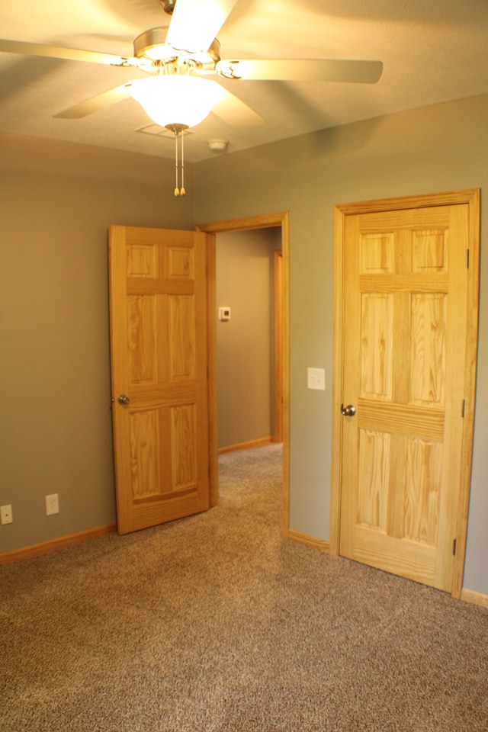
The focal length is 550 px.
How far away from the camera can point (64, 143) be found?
3322mm

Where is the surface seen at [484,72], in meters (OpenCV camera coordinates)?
(1.01, -1.23, 2.32)

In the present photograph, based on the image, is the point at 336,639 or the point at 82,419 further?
the point at 82,419

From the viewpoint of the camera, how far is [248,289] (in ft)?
18.5

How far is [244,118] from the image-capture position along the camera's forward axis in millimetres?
1971

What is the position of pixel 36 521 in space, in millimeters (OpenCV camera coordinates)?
(-1269, 952, 3381)

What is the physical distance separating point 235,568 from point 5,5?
2812mm

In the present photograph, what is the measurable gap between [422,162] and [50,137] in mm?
2102

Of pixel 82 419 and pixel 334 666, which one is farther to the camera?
pixel 82 419

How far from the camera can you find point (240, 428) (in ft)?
18.5

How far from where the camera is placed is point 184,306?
3797 mm

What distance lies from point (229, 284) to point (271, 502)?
2239 millimetres

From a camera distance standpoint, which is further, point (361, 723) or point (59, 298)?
point (59, 298)

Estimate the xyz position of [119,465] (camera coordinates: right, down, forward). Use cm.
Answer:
(-81, 64, 358)

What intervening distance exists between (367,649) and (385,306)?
1696mm

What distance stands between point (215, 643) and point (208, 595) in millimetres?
411

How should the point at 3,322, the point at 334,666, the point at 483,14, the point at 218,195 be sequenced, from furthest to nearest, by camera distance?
the point at 218,195 → the point at 3,322 → the point at 334,666 → the point at 483,14

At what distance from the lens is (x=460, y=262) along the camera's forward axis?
2.73 meters

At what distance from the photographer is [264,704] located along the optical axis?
6.98 feet

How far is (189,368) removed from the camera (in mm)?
3861

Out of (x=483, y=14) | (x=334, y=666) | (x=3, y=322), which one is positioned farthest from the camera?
(x=3, y=322)

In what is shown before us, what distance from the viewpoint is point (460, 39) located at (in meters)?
1.99

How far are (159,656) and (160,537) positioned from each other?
4.03ft
